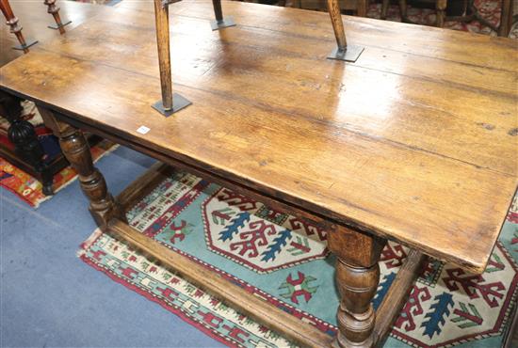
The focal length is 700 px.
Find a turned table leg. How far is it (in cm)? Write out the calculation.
Pixel: (84, 169)
Edges: (42, 108), (110, 218)
Apparent size = sqrt((110 - 42)^2 + (218 - 108)^2) = 129 px
True size ≈ 48.0 cm
Depth = focal length * true size / apparent size = 700 * 48.0 / 129 = 260.5 cm
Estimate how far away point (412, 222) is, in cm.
173.3
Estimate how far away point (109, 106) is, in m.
2.161
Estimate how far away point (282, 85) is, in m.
2.141
